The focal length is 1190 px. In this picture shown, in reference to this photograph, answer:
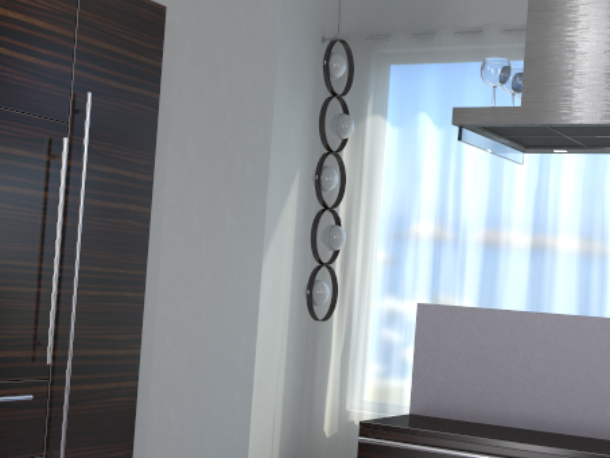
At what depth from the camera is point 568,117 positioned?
4683 mm

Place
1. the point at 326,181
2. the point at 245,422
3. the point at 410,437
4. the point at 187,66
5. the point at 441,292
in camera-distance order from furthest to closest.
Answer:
the point at 441,292 → the point at 326,181 → the point at 245,422 → the point at 187,66 → the point at 410,437

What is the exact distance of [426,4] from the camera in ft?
27.0

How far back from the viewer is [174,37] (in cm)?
535

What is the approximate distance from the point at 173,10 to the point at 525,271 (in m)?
3.29

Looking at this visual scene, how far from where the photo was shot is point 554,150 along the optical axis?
5.51 meters

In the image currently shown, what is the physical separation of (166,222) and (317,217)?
1894mm

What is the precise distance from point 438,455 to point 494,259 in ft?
12.0

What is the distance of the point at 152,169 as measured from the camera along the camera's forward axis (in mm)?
5140

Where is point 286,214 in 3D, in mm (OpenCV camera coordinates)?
(-131, -95, 8123)

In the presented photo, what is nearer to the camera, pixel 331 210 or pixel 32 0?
pixel 32 0

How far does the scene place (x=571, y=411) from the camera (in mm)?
4523

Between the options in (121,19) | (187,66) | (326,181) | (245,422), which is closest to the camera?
(121,19)

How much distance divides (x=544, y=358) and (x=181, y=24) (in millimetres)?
2190

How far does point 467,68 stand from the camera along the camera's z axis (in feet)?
26.3

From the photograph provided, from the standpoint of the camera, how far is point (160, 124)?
5285 mm

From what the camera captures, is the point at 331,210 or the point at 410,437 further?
the point at 331,210

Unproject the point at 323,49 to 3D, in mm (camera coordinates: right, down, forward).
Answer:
(129, -1270, 8514)

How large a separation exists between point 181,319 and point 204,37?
4.33 ft

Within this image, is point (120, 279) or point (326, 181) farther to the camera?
point (326, 181)

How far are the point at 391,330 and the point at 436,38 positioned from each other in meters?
1.97

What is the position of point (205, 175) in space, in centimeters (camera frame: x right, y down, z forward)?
(-47, -25, 562)

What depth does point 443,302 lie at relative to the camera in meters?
7.92
